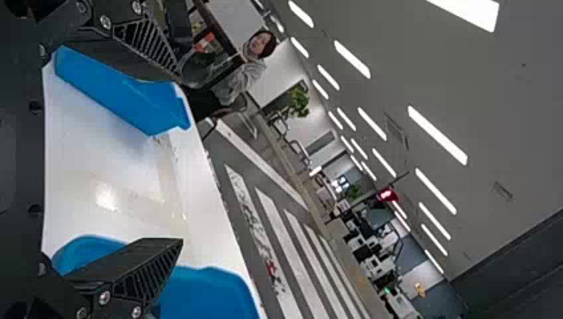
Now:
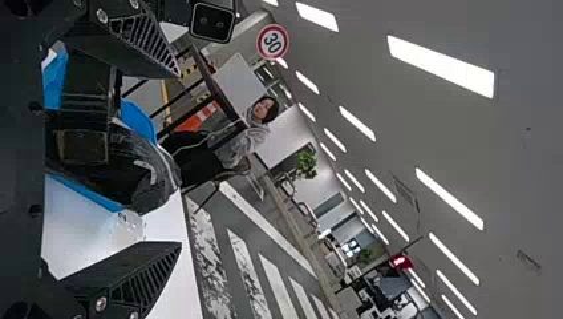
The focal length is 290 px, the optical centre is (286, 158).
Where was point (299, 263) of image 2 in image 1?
[292, 197]
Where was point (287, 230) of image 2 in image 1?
[280, 167]
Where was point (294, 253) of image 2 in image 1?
[287, 188]
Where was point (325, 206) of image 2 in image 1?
[317, 145]
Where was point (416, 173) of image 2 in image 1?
[408, 111]
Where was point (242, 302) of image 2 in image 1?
[243, 229]
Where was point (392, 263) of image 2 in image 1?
[379, 197]
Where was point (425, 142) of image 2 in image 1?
[420, 80]
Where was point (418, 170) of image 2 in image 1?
[411, 108]
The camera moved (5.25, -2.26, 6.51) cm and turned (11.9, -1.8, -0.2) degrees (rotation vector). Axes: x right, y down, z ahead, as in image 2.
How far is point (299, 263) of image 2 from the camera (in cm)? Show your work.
In image 1: (292, 197)
Lens distortion: small
With the camera's turn undone = (292, 197) rotated by (-11.9, 1.8, 0.2) degrees = (301, 261)
Parallax in x = 301 − 299 = 2 px, too small to triangulate
Depth by eye ≈ 594.9 cm
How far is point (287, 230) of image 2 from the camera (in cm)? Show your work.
In image 1: (280, 167)
Lens distortion: small
With the camera's turn undone = (280, 167) rotated by (-11.9, 1.8, 0.2) degrees = (289, 229)
Parallax in x = 289 − 287 = 2 px, too small to triangulate
Depth by eye ≈ 720.2 cm
